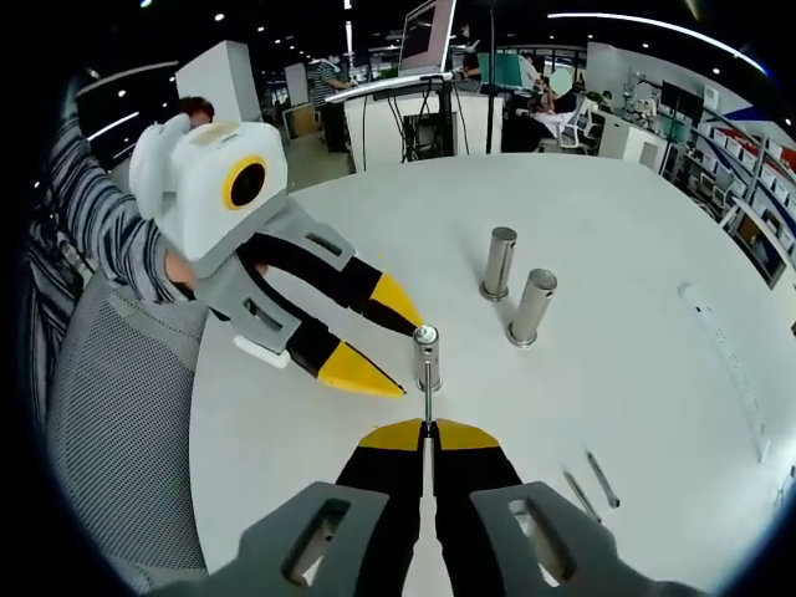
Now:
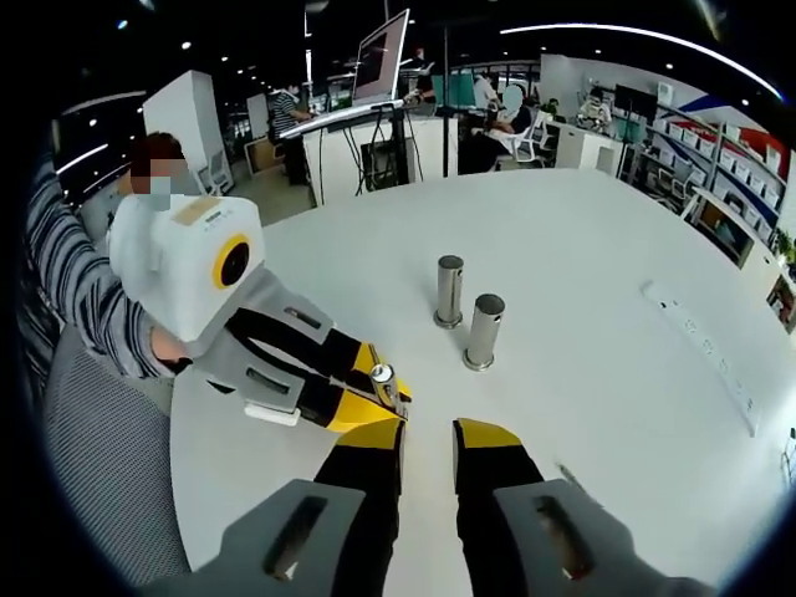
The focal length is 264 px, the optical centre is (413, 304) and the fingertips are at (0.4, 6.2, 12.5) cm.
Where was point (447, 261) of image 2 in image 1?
[500, 232]
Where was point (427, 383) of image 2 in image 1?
[469, 353]
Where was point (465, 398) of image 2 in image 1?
[506, 374]
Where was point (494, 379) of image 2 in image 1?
[536, 358]
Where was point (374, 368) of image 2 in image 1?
[419, 328]
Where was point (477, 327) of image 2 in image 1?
[526, 301]
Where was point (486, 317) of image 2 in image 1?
[539, 292]
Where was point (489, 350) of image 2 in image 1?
[534, 327]
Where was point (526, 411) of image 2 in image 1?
[563, 394]
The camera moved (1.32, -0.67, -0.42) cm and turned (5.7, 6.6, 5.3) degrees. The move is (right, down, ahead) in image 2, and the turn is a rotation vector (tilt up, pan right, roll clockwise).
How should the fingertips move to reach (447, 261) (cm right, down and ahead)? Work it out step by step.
Same point in image 1: (500, 232)
Lens distortion: too large to triangulate
Depth ≈ 20.1 cm
Right of the camera = (x - centre x) · depth / focal length = (447 - 413) · 20.1 / 264 = 2.6 cm
Down from the camera = (y - centre y) · depth / focal length = (261 - 304) · 20.1 / 264 = -3.3 cm
Offset = (right, down, depth) - fingertips = (2.6, -3.3, 20.1) - (0.4, 6.2, 12.5) = (2.2, -9.5, 7.6) cm
If I closed now, would that point be between the fingertips? no
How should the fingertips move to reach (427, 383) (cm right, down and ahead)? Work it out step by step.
Same point in image 1: (469, 353)
Lens distortion: too large to triangulate
Depth ≈ 19.9 cm
Right of the camera ≈ 1.0 cm
Down from the camera ≈ 6.2 cm
Offset = (right, down, depth) - fingertips = (1.0, 6.2, 19.9) - (0.4, 6.2, 12.5) = (0.6, 0.0, 7.4) cm
If I closed now, would that point be between the fingertips? no
